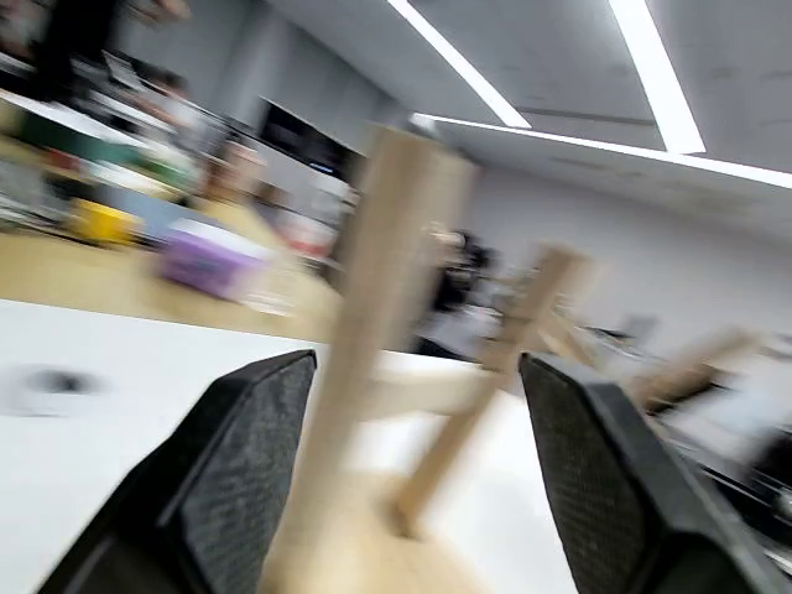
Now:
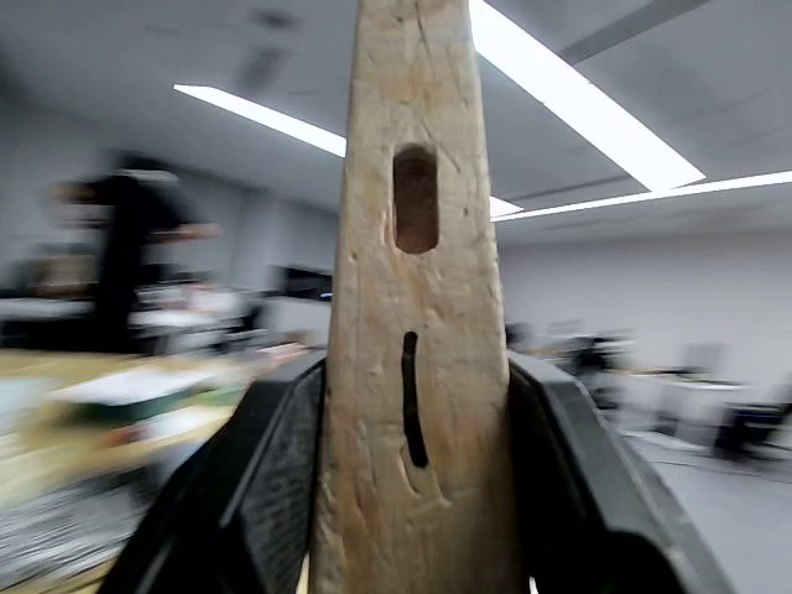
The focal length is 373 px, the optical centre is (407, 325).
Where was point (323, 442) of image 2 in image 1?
moved
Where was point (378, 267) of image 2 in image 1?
moved
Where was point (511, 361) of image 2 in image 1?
on the gripper
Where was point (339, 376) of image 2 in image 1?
moved
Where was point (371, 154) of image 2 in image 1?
moved
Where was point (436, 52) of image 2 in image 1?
out of view
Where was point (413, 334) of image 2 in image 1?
moved
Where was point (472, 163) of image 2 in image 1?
moved
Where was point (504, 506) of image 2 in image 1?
on the gripper
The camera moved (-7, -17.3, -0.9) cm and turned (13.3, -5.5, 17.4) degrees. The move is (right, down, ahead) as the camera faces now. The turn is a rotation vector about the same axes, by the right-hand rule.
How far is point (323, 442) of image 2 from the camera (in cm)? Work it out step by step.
Same point in image 1: it moved, so can't triangulate
Estimated depth ≈ 7.3 cm
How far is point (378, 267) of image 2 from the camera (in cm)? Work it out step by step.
Same point in image 1: it moved, so can't triangulate
Estimated depth ≈ 8.0 cm
